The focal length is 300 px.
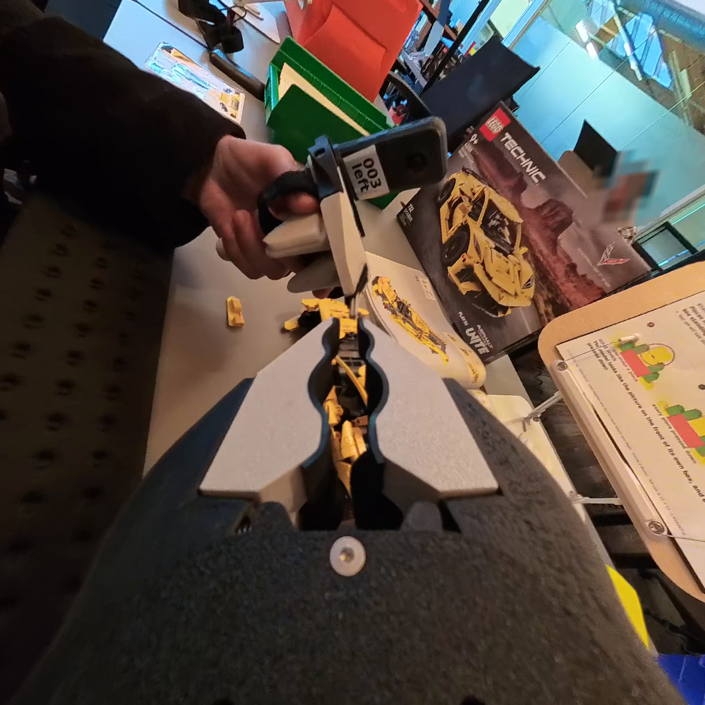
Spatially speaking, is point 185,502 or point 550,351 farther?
point 550,351

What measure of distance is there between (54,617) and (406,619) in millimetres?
200

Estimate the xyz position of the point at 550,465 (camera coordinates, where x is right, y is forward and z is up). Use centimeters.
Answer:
(34.2, 51.0, -19.5)

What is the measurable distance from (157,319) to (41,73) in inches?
7.16

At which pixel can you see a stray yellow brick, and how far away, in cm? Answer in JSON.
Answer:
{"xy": [235, 311], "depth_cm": 30.6}

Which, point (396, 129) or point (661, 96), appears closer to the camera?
point (396, 129)

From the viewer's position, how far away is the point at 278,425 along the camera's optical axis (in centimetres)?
7.9

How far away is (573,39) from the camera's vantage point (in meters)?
3.87

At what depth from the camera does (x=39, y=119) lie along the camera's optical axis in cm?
21.7

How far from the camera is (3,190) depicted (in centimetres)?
22.3

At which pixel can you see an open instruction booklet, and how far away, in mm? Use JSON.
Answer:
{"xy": [412, 320], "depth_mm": 486}

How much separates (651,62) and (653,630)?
5.41 m

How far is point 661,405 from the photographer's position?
0.35 m

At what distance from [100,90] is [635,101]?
17.416 feet

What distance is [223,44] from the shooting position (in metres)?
0.58

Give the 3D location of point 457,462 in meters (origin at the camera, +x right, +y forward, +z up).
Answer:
(0.025, 0.069, -0.026)

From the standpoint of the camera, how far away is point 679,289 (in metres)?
0.37

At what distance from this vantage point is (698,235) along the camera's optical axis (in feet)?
10.61

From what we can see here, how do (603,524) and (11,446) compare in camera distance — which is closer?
(11,446)
